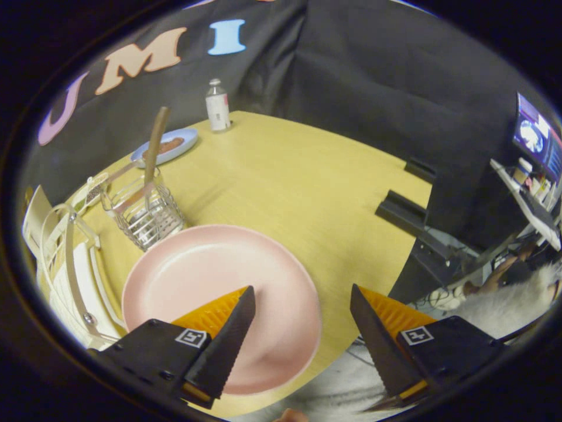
[request] Tell me how far into the scene pixel x=212, y=194 sits, measured from the camera. Tell me briefly.
[reply] Close to 295mm.
[request] Tell me which of pixel x=418, y=231 and pixel x=242, y=319 is more distant from the lens. Answer in a sentence.
[reply] It would be pixel x=418, y=231.
[request] How far from the camera would you say pixel x=278, y=163 is? Answer in a sentence.
[reply] Its depth is about 363mm.
[request] Estimate how far from the lens pixel x=249, y=305 is. Tell me briefly.
[reply] Looks like 127mm.
[request] How much distance separates the camera from pixel x=461, y=165? Answer in a sentence.
[reply] I'd estimate 534mm.
